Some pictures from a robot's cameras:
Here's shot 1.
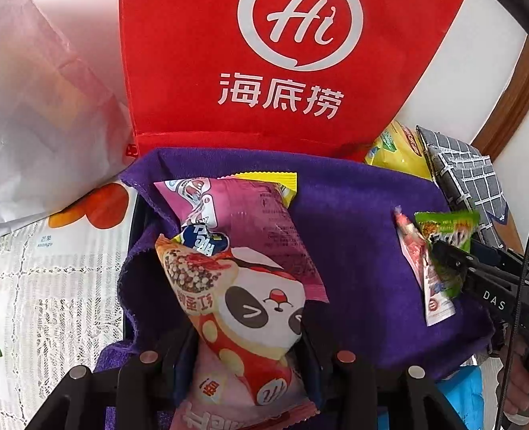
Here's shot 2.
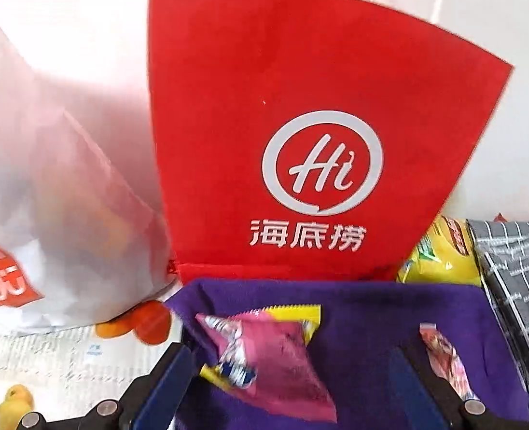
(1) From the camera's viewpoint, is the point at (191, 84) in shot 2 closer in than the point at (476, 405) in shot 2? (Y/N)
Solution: N
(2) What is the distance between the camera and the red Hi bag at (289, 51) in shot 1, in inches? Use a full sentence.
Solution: The red Hi bag at (289, 51) in shot 1 is at a depth of 6 inches.
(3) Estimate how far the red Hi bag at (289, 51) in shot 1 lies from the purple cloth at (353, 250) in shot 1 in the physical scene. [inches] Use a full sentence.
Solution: The distance separating the purple cloth at (353, 250) in shot 1 and the red Hi bag at (289, 51) in shot 1 is roughly 7 inches.
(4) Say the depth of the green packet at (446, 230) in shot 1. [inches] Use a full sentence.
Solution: The estimated depth of the green packet at (446, 230) in shot 1 from the camera is 7 inches.
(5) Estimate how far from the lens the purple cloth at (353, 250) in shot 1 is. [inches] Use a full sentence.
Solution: The camera is separated from the purple cloth at (353, 250) in shot 1 by 8 inches.
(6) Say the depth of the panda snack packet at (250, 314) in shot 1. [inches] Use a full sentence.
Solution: From where the picture was taken, the panda snack packet at (250, 314) in shot 1 is about 3 inches away.
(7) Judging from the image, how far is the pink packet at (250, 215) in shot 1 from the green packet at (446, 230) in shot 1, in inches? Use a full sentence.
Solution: Taking depth into account, the pink packet at (250, 215) in shot 1 and the green packet at (446, 230) in shot 1 are 8 inches apart.
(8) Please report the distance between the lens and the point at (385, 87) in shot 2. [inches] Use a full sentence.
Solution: The estimated depth of the point at (385, 87) in shot 2 from the camera is 6 inches.
